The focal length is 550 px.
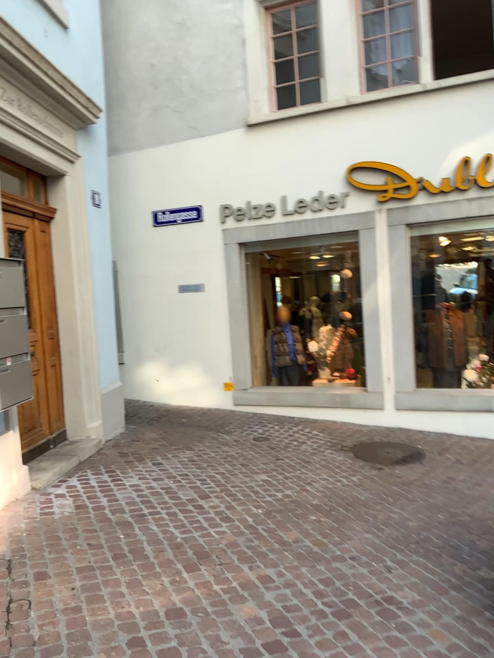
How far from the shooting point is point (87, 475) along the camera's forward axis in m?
4.35

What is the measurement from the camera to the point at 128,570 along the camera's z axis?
291 centimetres

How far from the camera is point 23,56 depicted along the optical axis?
4066mm

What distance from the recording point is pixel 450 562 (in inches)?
127

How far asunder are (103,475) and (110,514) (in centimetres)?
77

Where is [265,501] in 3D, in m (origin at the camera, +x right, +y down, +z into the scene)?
(0.13, 1.28, 4.05)

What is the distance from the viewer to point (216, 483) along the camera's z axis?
14.4 feet

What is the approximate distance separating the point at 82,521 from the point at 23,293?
4.99 ft

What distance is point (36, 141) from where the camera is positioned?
435 cm

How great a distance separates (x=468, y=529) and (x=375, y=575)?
43.2 inches

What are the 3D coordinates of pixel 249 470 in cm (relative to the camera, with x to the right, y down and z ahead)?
(1, 124, 477)

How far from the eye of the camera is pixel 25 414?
4.55 meters

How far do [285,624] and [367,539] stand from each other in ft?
3.73

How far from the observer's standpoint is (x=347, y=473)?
16.0 feet

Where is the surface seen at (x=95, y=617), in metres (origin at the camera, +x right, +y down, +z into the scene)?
(-0.69, 1.31, 2.48)

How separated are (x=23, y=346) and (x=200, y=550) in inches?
66.9

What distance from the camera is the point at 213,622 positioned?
8.18ft
